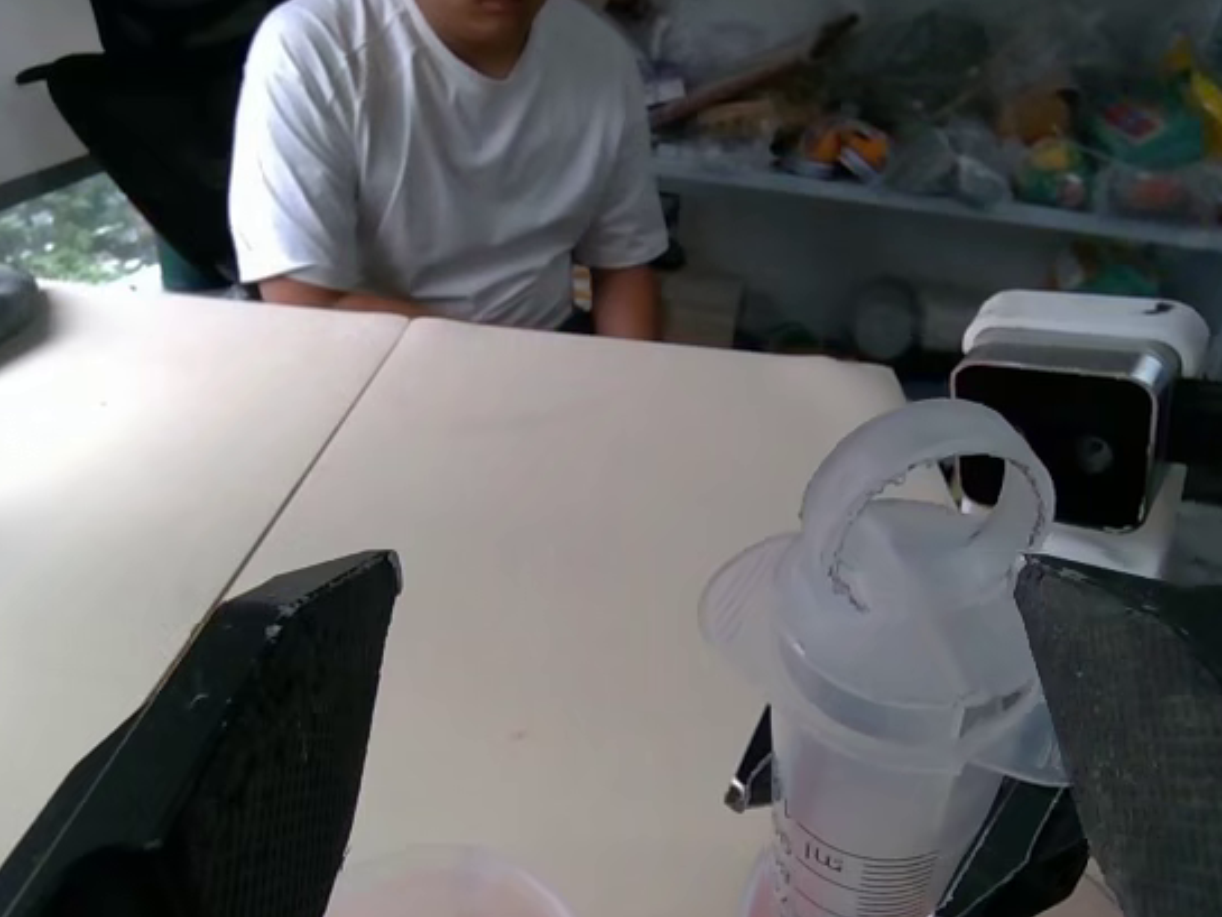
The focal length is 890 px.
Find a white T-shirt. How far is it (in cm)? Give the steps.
Location: (454, 146)
Endpoints: (234, 132), (652, 163)
Span in the image = √((652 - 234)² + (163 - 132)²) = 419 px
True span ≈ 46.8 cm
Depth = focal length · true span / span in the image = 890 · 46.8 / 419 = 99.4 cm
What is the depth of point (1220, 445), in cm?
18.2
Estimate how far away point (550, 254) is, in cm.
105.8
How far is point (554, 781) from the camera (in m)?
0.33
